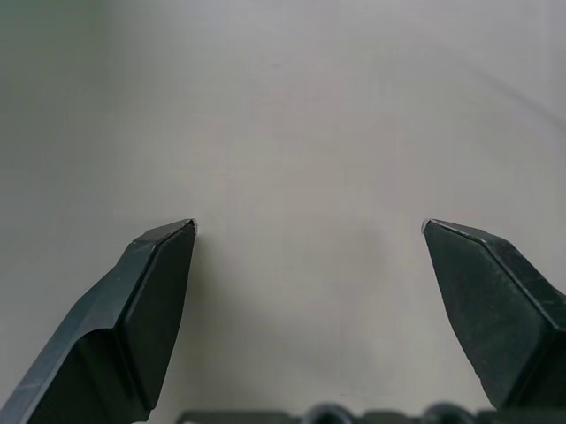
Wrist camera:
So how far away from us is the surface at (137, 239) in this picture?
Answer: 0.076 m
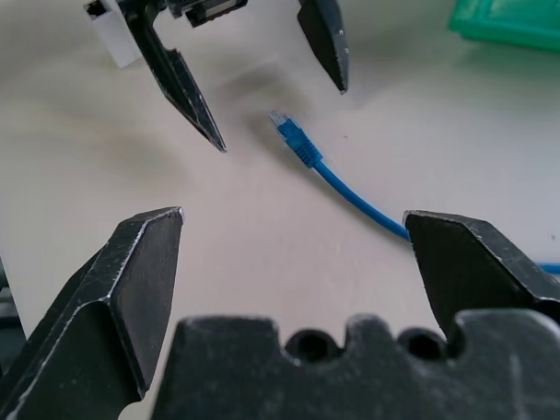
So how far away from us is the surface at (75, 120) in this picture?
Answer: 0.216 m
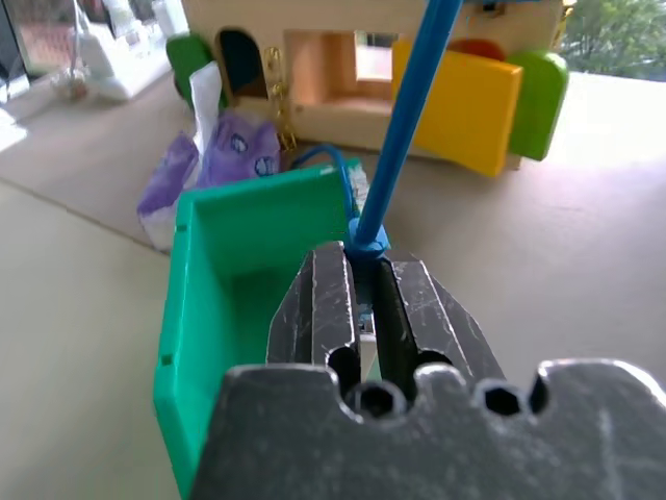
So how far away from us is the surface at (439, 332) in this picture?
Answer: 0.066 m
